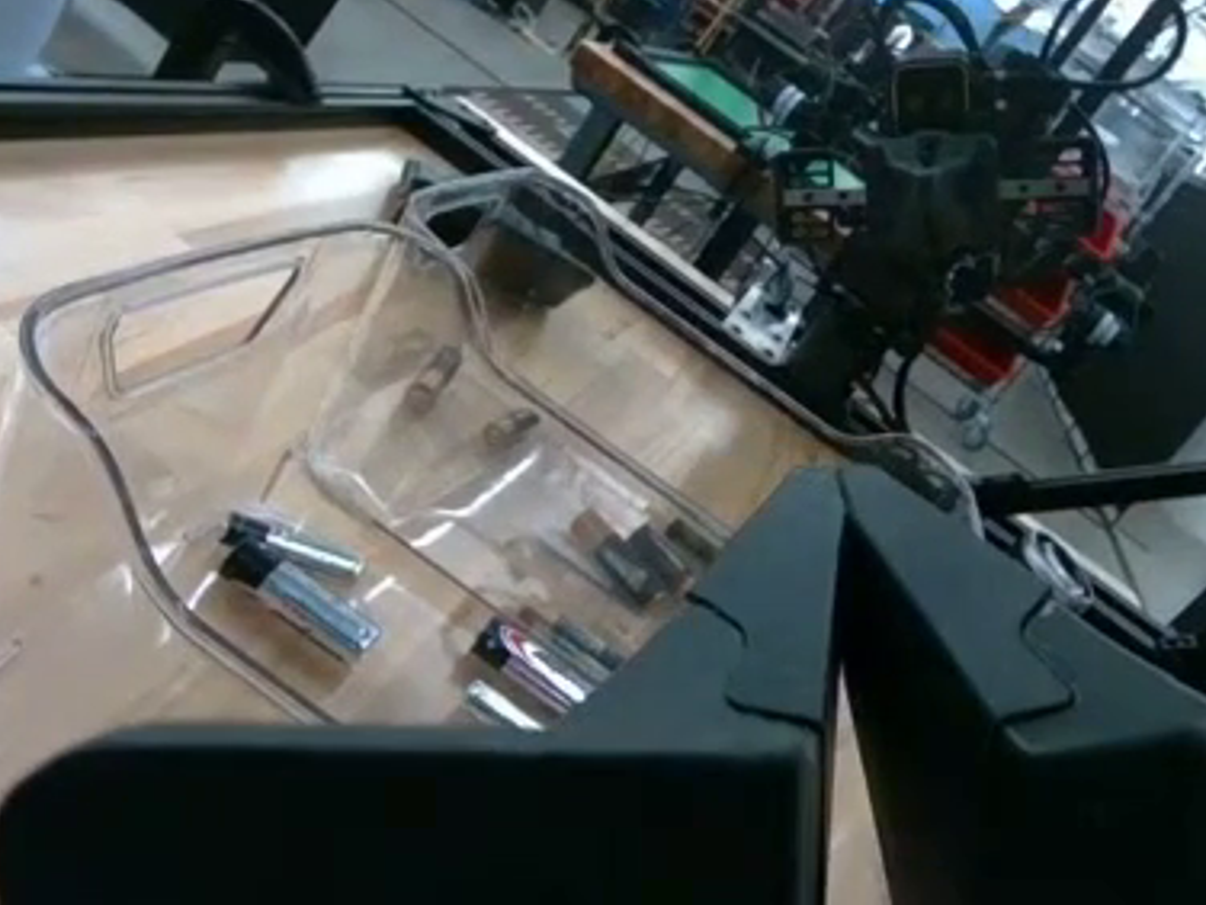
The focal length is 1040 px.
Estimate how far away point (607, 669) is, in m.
0.397
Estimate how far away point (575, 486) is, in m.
0.499
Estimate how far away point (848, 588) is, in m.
0.084
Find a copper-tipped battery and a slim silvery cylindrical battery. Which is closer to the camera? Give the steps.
Copper-tipped battery: pixel (441, 370), depth ≈ 51.3 cm
Slim silvery cylindrical battery: pixel (299, 598), depth ≈ 32.2 cm
Depths: 32.2 < 51.3
Closer to the camera: slim silvery cylindrical battery
